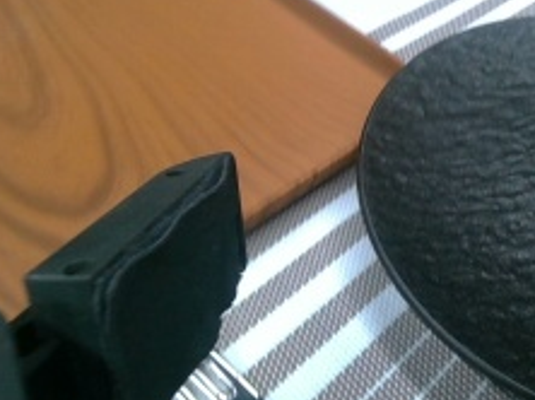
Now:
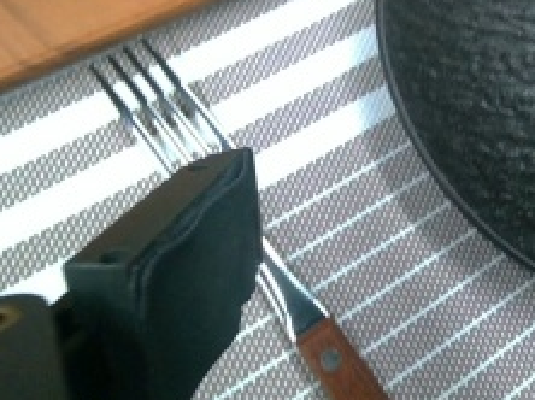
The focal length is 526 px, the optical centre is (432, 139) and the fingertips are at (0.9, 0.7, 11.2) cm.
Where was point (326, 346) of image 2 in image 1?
out of view
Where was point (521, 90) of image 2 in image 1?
[515, 254]
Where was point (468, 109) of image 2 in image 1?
[471, 282]
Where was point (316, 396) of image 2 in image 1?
out of view
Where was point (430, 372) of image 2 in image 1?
out of view
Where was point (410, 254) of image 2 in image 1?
out of view
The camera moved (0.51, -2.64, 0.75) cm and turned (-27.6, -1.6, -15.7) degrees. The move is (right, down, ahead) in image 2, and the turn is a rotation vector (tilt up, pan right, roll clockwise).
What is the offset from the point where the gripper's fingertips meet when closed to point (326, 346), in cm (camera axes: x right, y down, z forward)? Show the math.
Match in image 1: out of view, so can't triangulate
Depth by eye: about 15.7 cm
Right of the camera = (x - centre x) * depth / focal length = (326 - 432) * 15.7 / 526 = -3.2 cm
Down from the camera = (y - centre y) * depth / focal length = (346 - 139) * 15.7 / 526 = 6.2 cm
Offset = (right, down, depth) - fingertips = (-3.2, 6.2, 15.7) - (0.9, 0.7, 11.2) = (-4.1, 5.5, 4.5) cm
If I closed now, would that point be between the fingertips? no
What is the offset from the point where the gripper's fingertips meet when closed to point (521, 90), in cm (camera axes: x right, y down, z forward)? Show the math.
Match in image 1: (515, 254)
Lens distortion: small
With the camera's turn undone = (515, 254) rotated by (27.6, 1.6, 15.7) degrees = (531, 20)
Shift in y = 20 - 90 = -70 px
Pixels from centre = 20 - 139 = -119 px
Depth = (focal length * move down - pixels from centre * move ahead) / shift = (526 * (-2.64) - (-119) * 0.75) / (-70) = (-1388.64 - (-89.25)) / (-70) = -1299.39 / (-70) = 18.6 cm
Right of the camera = (x - centre x) * depth / focal length = (521 - 432) * 18.6 / 526 = 3.1 cm
Down from the camera = (y - centre y) * depth / focal length = (90 - 139) * 18.6 / 526 = -1.7 cm
Offset = (right, down, depth) - fingertips = (3.1, -1.7, 18.6) - (0.9, 0.7, 11.2) = (2.2, -2.4, 7.4) cm
If I closed now, would that point be between the fingertips? no
